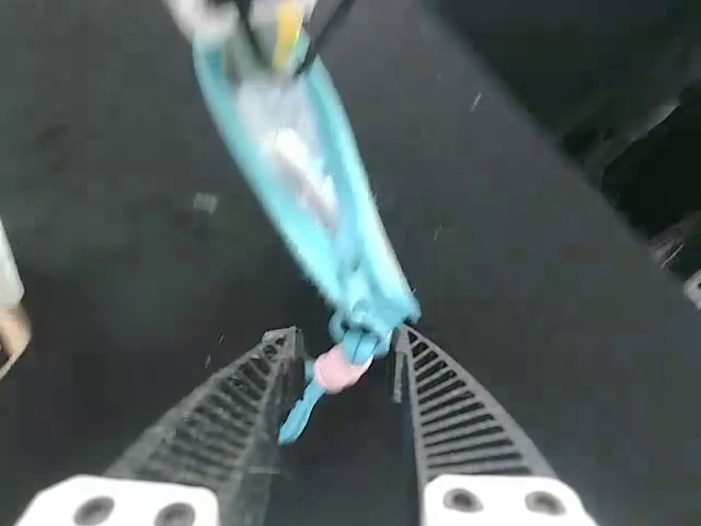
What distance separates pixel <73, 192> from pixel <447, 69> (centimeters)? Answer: 35.4
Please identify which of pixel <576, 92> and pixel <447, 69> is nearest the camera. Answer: pixel <447, 69>
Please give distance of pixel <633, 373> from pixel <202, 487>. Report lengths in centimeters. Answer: 38.9
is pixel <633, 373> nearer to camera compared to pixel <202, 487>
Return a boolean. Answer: False
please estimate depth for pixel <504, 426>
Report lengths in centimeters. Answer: 9.5
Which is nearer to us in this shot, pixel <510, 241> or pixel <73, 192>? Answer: pixel <73, 192>
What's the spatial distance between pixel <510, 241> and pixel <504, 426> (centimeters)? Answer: 33.1
